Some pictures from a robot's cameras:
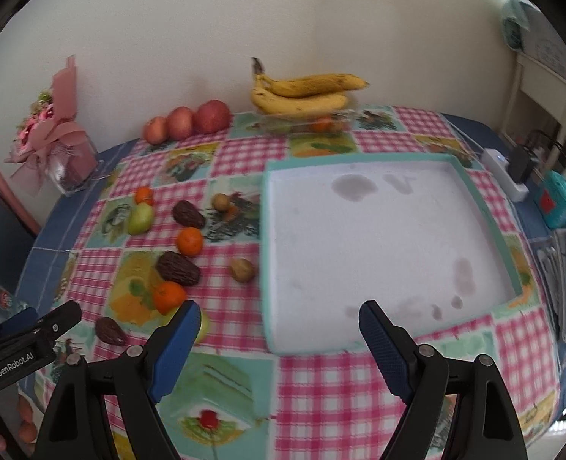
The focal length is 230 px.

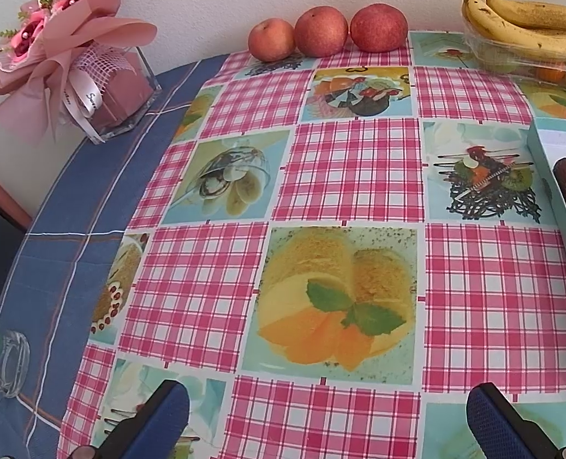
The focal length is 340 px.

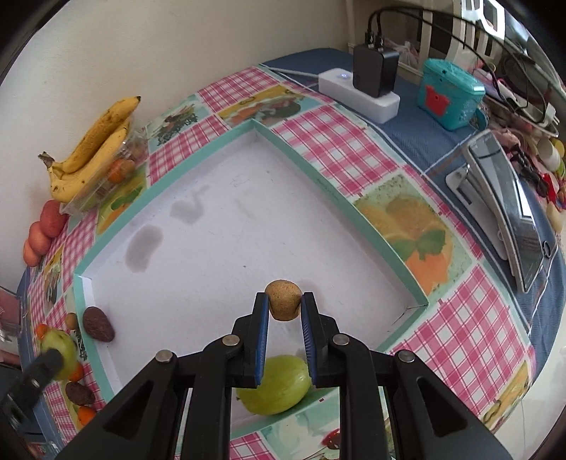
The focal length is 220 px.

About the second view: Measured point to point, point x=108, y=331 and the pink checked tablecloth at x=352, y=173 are 258 mm apart.
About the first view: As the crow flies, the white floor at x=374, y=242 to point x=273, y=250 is 113 mm.
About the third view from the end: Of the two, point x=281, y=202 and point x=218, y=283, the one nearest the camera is point x=218, y=283.
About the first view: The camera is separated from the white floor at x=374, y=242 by 244 mm.
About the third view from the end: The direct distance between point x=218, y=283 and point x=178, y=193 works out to 184 mm.
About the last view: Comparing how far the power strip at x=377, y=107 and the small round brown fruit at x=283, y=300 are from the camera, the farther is the power strip.
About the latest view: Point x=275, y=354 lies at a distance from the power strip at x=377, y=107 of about 276 mm.
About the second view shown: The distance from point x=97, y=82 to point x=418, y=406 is 482 mm.
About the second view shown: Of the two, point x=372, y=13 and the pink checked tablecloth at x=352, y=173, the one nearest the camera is the pink checked tablecloth at x=352, y=173.
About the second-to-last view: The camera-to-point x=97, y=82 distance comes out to 359 mm.
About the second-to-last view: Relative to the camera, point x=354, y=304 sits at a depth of 214 mm.
